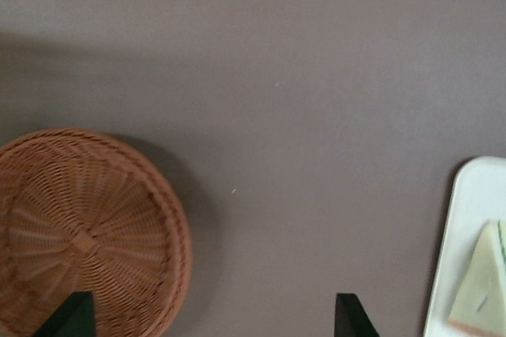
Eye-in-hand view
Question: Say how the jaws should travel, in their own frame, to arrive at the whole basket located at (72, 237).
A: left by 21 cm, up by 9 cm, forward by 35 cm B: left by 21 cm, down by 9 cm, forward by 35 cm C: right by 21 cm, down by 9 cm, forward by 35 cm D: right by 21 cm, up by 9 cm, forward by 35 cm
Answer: B: left by 21 cm, down by 9 cm, forward by 35 cm

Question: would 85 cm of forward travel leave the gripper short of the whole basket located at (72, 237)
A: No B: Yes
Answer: A: No

